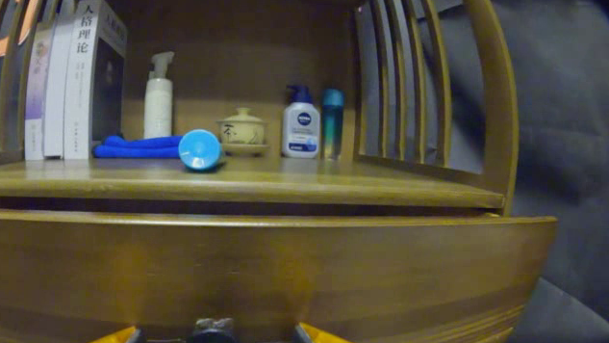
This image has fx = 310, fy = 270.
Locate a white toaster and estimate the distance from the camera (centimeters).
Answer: No white toaster in view
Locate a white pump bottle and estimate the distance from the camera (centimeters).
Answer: 158,98, 43.0 centimetres
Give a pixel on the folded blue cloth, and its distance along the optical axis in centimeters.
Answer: 136,144, 34.5 centimetres
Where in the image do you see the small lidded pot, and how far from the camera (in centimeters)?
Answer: 241,131, 44.4 centimetres
